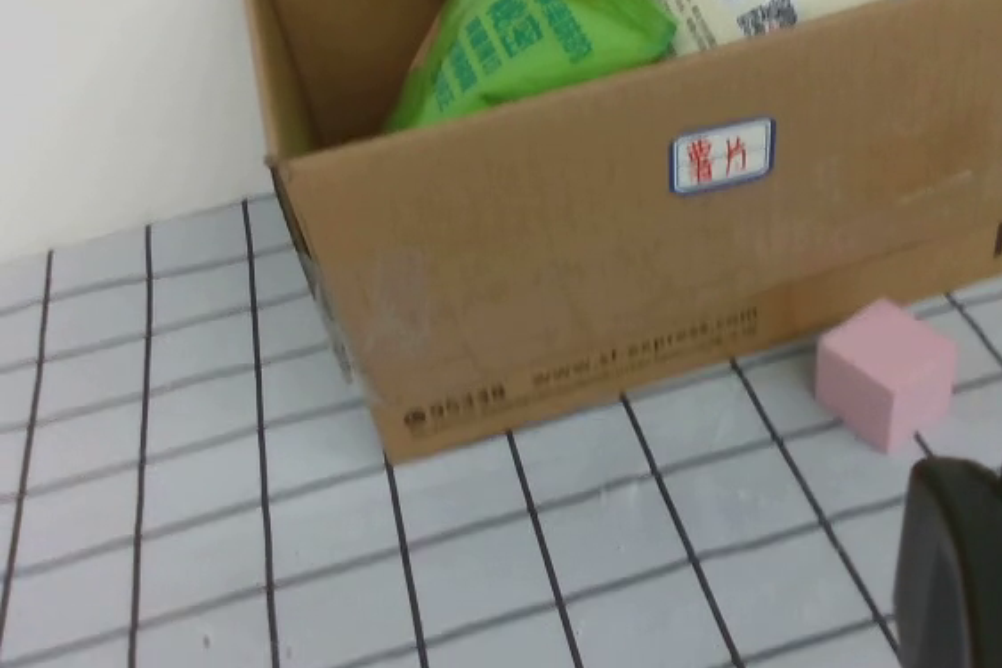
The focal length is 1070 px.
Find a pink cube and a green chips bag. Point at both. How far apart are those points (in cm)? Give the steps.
Pink cube: pixel (887, 366), depth ~ 38.3 cm
Green chips bag: pixel (536, 18), depth ~ 36.0 cm
Difference in the image plane ~ 17.2 cm
Depth difference = 38.3 - 36.0 = 2.3 cm
Distance = sqrt(difference in the image plane**2 + depth difference**2) = sqrt(17.2**2 + 2.3**2) = 17.4 cm
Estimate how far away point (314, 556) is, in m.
0.39
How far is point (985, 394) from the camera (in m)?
0.41
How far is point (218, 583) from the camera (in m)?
0.39
